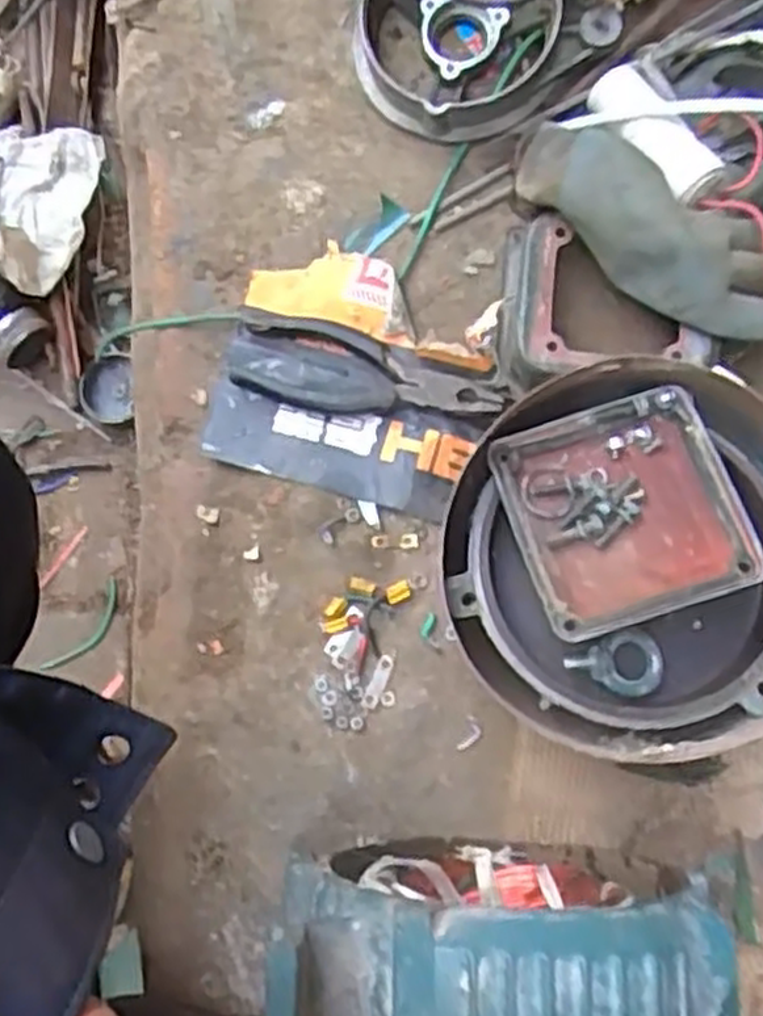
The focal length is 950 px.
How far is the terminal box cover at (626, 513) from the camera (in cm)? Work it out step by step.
Opposite edges: (520, 553), (732, 480)
True size ~ 11.2 cm
Size in the image = sqrt((732 - 520)**2 + (553 - 480)**2) = 224 px
Distance from the camera = focal length * true size / size in the image = 950 * 11.2 / 224 = 47.5 cm
